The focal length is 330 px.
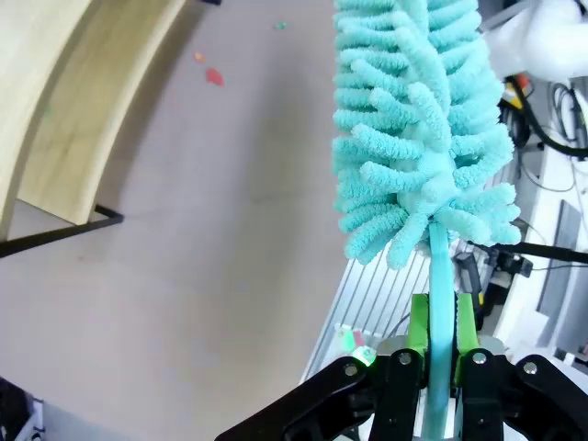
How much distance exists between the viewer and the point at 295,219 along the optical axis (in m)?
0.560

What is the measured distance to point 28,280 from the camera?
0.376m

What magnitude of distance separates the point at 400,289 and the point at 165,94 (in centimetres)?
62.3

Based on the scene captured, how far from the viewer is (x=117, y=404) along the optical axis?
434 mm

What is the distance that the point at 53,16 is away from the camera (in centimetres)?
20.9

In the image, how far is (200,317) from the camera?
0.496m

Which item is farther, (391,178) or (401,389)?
(391,178)

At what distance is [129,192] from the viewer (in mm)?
446

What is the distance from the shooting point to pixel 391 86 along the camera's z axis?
0.416 feet

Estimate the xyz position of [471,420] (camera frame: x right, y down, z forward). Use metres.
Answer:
(0.046, 0.049, 0.072)

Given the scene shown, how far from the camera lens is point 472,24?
0.125 meters

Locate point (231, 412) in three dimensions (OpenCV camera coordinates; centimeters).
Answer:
(-12.2, 30.6, 51.7)

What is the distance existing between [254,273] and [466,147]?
0.442 m

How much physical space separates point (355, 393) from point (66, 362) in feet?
1.673

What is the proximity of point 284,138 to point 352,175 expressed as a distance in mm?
430

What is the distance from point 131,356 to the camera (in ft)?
1.471

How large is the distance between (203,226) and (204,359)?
0.215 metres

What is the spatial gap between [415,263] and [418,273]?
0.025 m

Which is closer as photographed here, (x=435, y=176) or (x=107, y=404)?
(x=435, y=176)

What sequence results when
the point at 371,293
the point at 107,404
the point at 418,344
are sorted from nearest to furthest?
the point at 418,344 < the point at 107,404 < the point at 371,293

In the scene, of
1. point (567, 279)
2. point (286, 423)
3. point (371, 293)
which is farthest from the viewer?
point (567, 279)

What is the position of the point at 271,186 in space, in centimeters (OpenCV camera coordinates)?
(-4.8, -8.3, 54.1)

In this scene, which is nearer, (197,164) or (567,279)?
(197,164)
